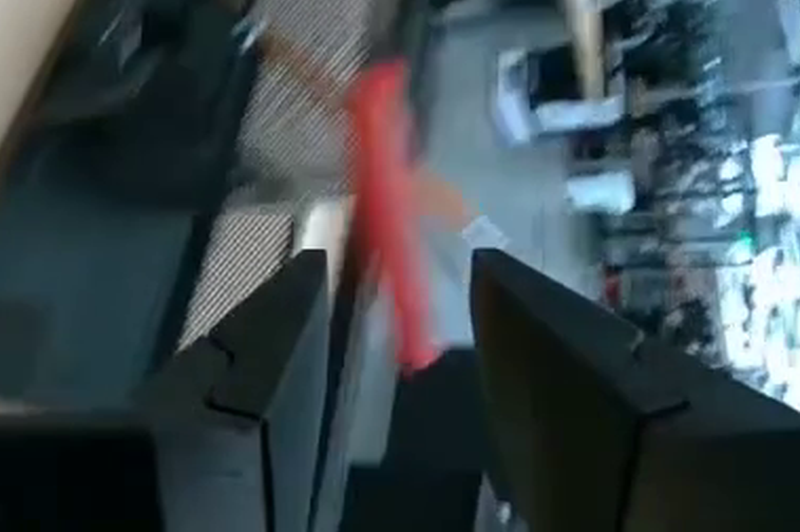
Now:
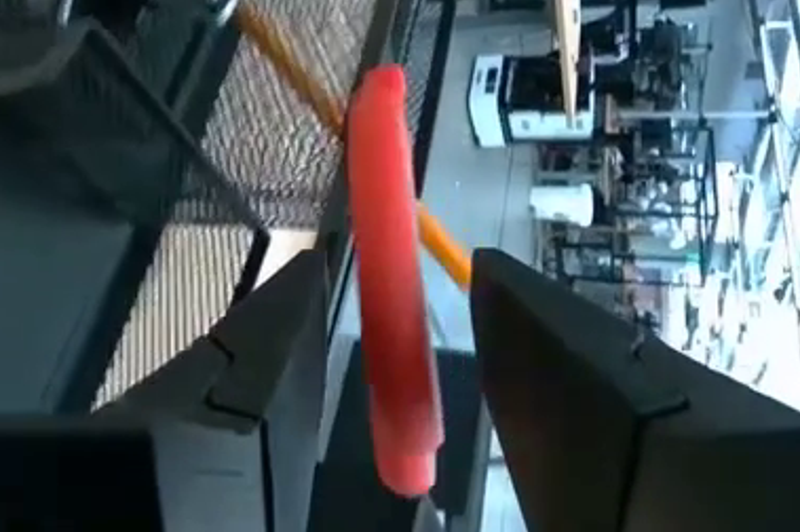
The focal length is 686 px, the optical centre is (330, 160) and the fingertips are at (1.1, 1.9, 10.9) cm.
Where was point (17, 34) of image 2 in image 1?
[96, 74]
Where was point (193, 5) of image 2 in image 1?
[221, 40]
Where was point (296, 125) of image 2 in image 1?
[316, 125]
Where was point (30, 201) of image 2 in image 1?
[112, 203]
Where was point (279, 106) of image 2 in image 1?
[304, 114]
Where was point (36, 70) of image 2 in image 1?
[110, 104]
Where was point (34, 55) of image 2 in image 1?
[108, 92]
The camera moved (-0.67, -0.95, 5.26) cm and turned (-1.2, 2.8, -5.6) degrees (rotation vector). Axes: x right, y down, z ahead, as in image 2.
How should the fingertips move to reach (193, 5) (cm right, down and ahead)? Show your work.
In image 1: (221, 40)
Lens distortion: small
With the camera's turn undone = (221, 40) rotated by (1.2, -2.8, 5.6) degrees = (199, 12)
Disparity in y = 12 - 5 = 7 px, too small to triangulate
Estimated depth: about 22.7 cm
Right of the camera = (x - centre x) * depth / focal length = (193 - 330) * 22.7 / 686 = -4.5 cm
Down from the camera = (y - centre y) * depth / focal length = (5 - 160) * 22.7 / 686 = -5.1 cm
Offset = (right, down, depth) - fingertips = (-4.5, -5.1, 22.7) - (1.1, 1.9, 10.9) = (-5.6, -7.0, 11.8) cm
Between the fingers? no
